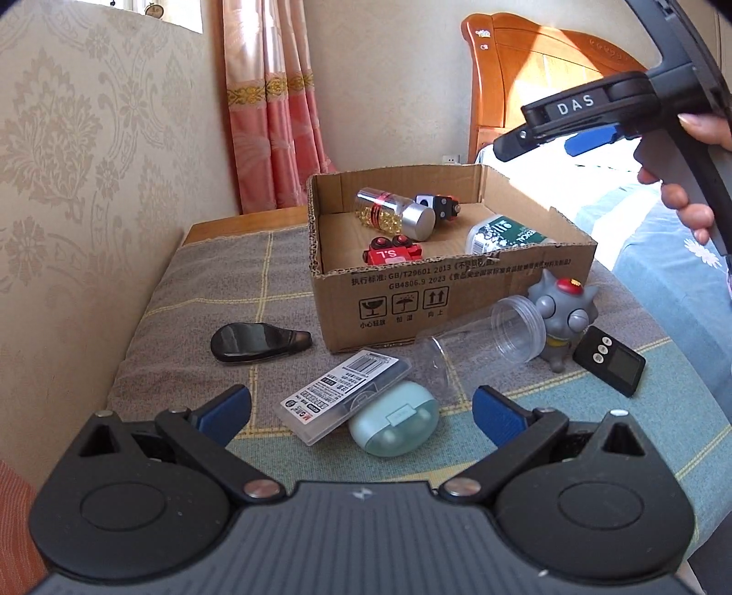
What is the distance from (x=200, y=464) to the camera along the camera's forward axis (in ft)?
0.218

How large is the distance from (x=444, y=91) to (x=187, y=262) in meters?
1.406

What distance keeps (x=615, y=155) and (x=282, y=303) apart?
1.683 metres

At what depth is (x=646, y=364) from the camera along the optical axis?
24.0cm

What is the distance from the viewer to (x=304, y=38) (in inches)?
32.45

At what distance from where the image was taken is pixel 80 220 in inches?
8.76

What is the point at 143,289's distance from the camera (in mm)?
349

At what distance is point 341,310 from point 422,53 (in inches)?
57.26

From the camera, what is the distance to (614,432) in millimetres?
73

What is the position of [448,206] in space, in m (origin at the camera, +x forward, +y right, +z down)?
(0.390, 0.104, -0.122)

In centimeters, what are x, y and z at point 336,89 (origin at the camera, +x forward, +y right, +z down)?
(121.1, -10.6, -90.7)

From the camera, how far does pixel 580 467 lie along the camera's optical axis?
0.058 m

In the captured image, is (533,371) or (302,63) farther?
(302,63)

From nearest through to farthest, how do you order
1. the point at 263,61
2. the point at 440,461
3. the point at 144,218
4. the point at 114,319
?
the point at 440,461, the point at 114,319, the point at 144,218, the point at 263,61

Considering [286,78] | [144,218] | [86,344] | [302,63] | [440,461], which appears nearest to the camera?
[440,461]

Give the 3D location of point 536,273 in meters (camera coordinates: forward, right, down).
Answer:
(0.259, 0.147, -0.029)

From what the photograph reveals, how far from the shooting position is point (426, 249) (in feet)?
1.182

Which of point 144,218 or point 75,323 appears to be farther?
point 144,218

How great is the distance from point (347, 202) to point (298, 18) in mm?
862

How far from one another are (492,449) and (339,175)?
36.8cm

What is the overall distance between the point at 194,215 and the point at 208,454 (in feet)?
1.913

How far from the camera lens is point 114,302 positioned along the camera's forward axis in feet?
0.918

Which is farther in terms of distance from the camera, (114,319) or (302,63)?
(302,63)
